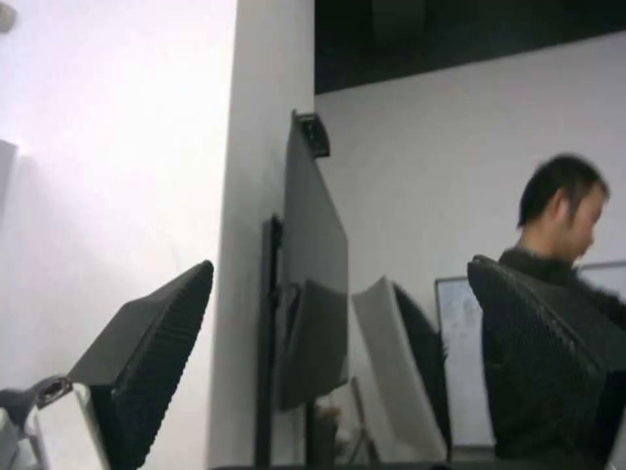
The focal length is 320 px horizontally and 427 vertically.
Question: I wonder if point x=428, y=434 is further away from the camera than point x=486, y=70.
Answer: No.

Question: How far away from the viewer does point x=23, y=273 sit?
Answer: Around 103 centimetres.

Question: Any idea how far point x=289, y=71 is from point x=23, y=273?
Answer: Around 117 centimetres.

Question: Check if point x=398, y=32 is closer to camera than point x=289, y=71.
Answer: No.

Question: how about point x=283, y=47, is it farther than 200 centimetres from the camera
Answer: No.

